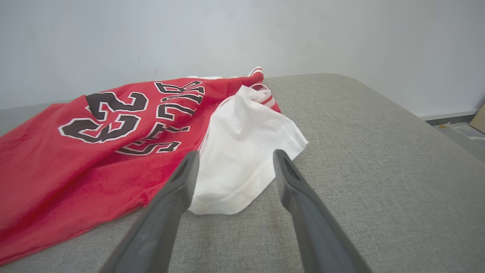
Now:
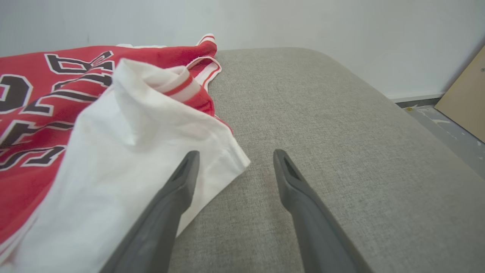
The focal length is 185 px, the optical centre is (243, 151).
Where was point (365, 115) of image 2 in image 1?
[389, 124]
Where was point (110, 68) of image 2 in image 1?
[201, 91]
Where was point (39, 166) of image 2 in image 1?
[167, 152]
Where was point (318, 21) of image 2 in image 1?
[344, 50]
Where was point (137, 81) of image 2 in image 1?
[247, 96]
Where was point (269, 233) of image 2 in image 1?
[322, 195]
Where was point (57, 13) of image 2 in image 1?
[136, 52]
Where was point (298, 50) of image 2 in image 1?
[328, 75]
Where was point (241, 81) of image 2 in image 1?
[286, 101]
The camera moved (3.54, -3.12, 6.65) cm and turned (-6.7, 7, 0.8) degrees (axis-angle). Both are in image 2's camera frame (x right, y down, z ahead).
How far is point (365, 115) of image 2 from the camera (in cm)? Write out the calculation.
Match in image 1: (389, 124)
Lens distortion: small
Without the rotation = (389, 124) rotated by (6.7, -7, -0.8) degrees = (358, 103)
Disparity in y = 103 - 115 = -12 px
Pixels from centre = 103 - 151 = -48 px
Depth = (focal length * move down - pixels from centre * move ahead) / disparity = (185 * (-3.12) - (-48) * 6.65) / (-12) = (-577.2 - (-319.2)) / (-12) = -258 / (-12) = 21.5 cm
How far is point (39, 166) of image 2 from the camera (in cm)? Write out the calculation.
Match in image 1: (167, 152)
Lens distortion: too large to triangulate
Depth by eye ≈ 12.3 cm
